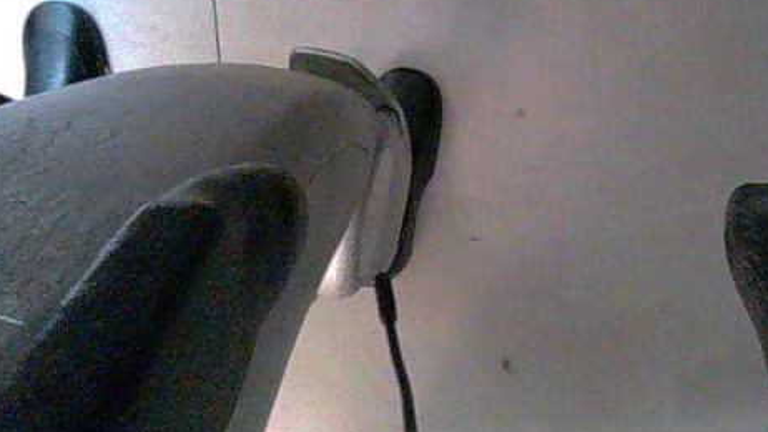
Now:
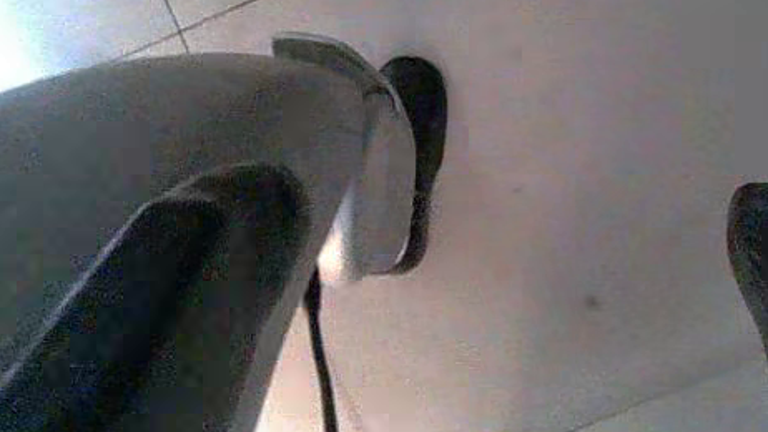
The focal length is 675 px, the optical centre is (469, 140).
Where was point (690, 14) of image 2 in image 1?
[697, 132]
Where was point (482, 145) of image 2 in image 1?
[461, 184]
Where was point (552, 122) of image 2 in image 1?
[533, 186]
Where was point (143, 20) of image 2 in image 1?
out of view
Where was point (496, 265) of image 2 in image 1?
[434, 298]
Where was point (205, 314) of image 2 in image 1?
on the gripper
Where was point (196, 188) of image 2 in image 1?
on the gripper
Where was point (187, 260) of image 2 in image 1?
on the gripper
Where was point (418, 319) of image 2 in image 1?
[343, 324]
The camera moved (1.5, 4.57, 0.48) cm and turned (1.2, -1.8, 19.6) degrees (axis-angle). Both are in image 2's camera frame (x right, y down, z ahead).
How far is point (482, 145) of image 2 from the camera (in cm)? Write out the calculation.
In image 1: (461, 184)
Lens distortion: small
Without the rotation = (461, 184) rotated by (-1.2, 1.8, -19.6) degrees = (499, 195)
Disparity in y = 195 - 145 = 50 px
Pixels from centre = 195 - 140 = 55 px
Depth = (focal length * move down - pixels from centre * move ahead) / disparity = (675 * 4.57 - 55 * 0.48) / 50 = (3084.75 - 26.4) / 50 = 3058.35 / 50 = 61.2 cm
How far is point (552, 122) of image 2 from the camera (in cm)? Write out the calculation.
In image 1: (533, 186)
Lens distortion: small
Without the rotation = (533, 186) rotated by (-1.2, 1.8, -19.6) degrees = (568, 172)
Disparity in y = 172 - 122 = 50 px
Pixels from centre = 172 - 140 = 32 px
Depth = (focal length * move down - pixels from centre * move ahead) / disparity = (675 * 4.57 - 32 * 0.48) / 50 = (3084.75 - 15.36) / 50 = 3069.39 / 50 = 61.4 cm
